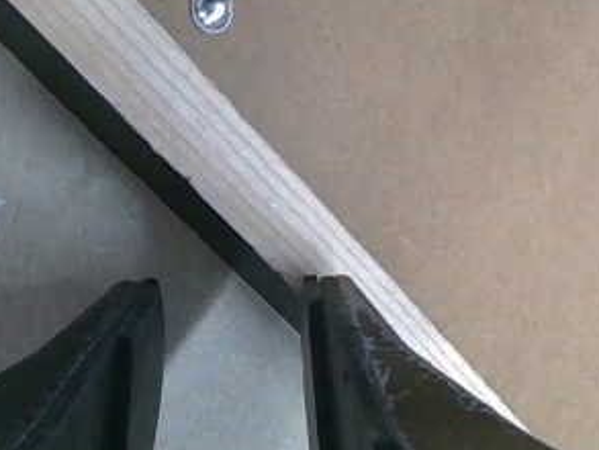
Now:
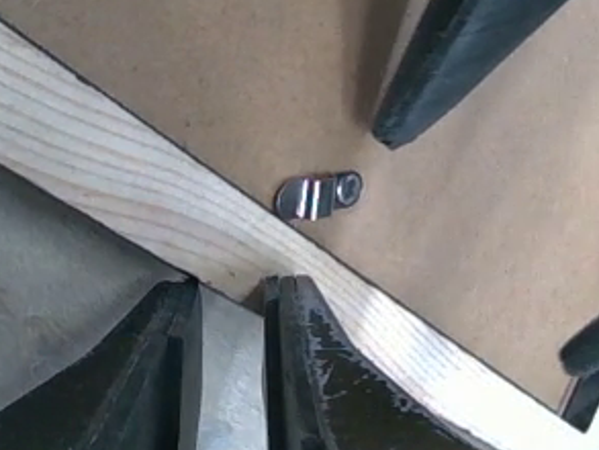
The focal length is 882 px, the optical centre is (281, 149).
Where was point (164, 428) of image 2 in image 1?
on the gripper
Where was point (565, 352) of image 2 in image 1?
moved
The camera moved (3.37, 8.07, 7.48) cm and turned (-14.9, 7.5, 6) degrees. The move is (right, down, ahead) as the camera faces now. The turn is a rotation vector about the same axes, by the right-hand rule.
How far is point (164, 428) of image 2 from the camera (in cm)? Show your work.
In image 1: it moves with the camera, so can't triangulate
Depth by eye: about 10.3 cm
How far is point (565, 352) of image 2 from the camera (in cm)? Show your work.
In image 1: it moved, so can't triangulate
Depth by eye: about 14.5 cm
